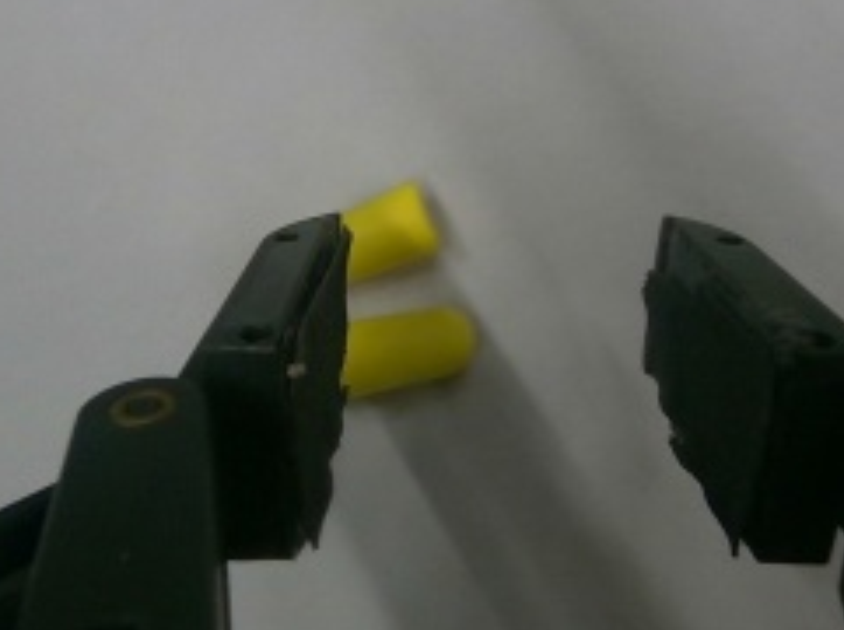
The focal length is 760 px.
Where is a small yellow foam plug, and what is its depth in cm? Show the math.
Location: (411, 348)
Endpoints: (402, 316), (413, 382)
Size in pixels = sqrt((413 - 402)^2 + (382 - 316)^2) = 67 px
True size ≈ 1.0 cm
Depth = focal length * true size / size in pixels = 760 * 1.0 / 67 = 11.3 cm
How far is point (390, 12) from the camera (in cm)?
14.3
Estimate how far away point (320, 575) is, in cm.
11.8
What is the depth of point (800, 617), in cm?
11.2
